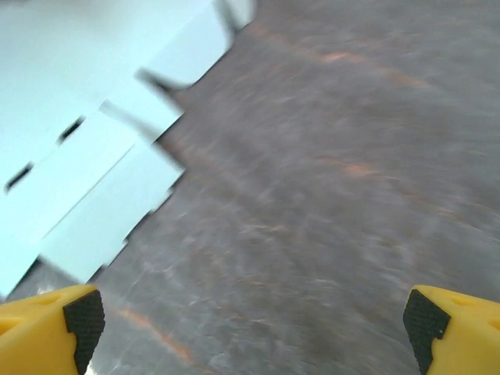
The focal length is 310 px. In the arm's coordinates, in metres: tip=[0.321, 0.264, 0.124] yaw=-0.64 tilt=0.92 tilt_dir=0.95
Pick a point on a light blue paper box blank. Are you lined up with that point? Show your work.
Light blue paper box blank: pixel (78, 117)
Spot straight below the gripper: (257, 318)
Offset right in the image ≈ -0.129 m
Offset up in the image ≈ 0.132 m
Image right, in the arm's axes = (cos(yaw), sin(yaw)) = (cos(-0.64), sin(-0.64)) = (0.802, -0.597)
Image up, in the arm's axes = (-sin(yaw), cos(yaw)) = (0.597, 0.802)
Move = offset right · image right + offset up · image up = -0.129 · (0.802, -0.597) + 0.132 · (0.597, 0.802) = (-0.025, 0.183) m
New position = tip + move = (0.321, 0.264) + (-0.025, 0.183) = (0.296, 0.447) m
Distance to move = √((-0.025)² + 0.183²) = 0.185 m
Lined up (within 0.02 m)? 0.185 ≥ 0.02, so no
